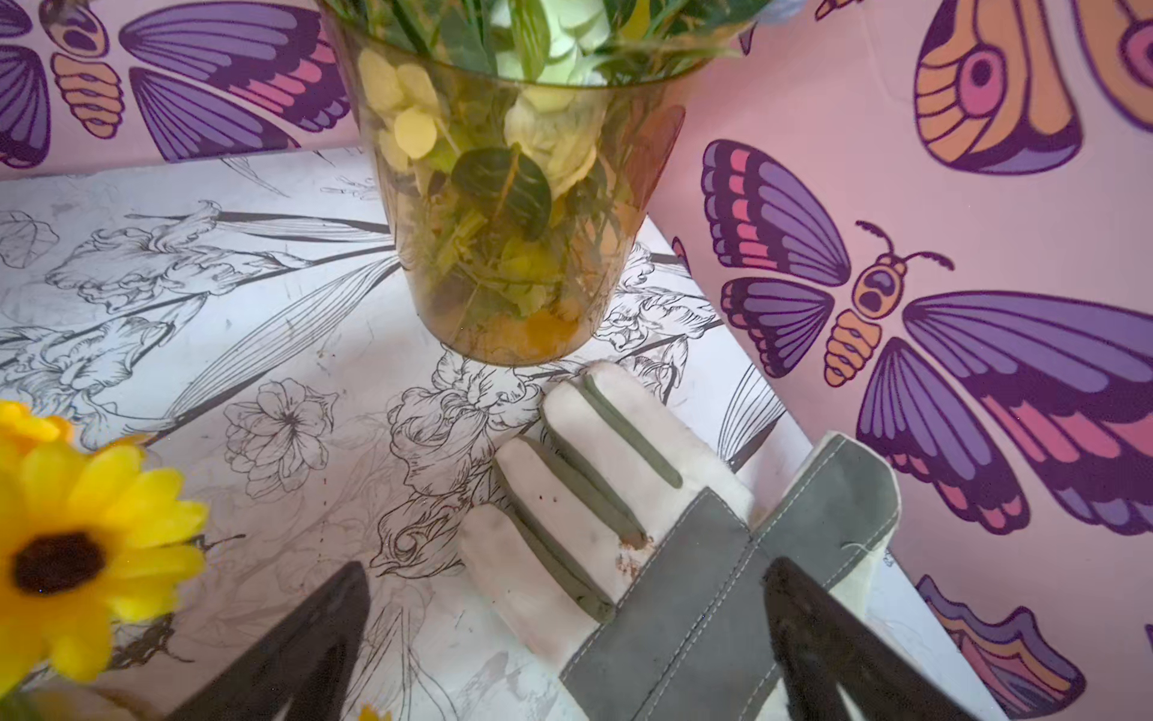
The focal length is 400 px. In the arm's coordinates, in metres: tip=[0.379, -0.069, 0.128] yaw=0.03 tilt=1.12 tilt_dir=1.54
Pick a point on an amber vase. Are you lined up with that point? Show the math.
Amber vase: pixel (505, 218)
Where the gripper would land, going straight down: (540, 632)
Offset right in the picture ≈ -0.027 m
Offset up in the picture ≈ 0.130 m
Picture right, in the arm's axes = (cos(yaw), sin(yaw)) = (cos(0.03), sin(0.03)) = (1.000, 0.030)
Picture up, in the arm's axes = (-sin(yaw), cos(yaw)) = (-0.030, 1.000)
Move = offset right × picture right + offset up × picture up = -0.027 × (1.000, 0.030) + 0.130 × (-0.030, 1.000) = (-0.031, 0.129) m
Goal = tip + move = (0.379, -0.069) + (-0.031, 0.129) = (0.348, 0.060) m
Distance to move = √((-0.031)² + 0.129²) = 0.133 m
Lined up (within 0.02 m)? 0.133 ≥ 0.02, so no
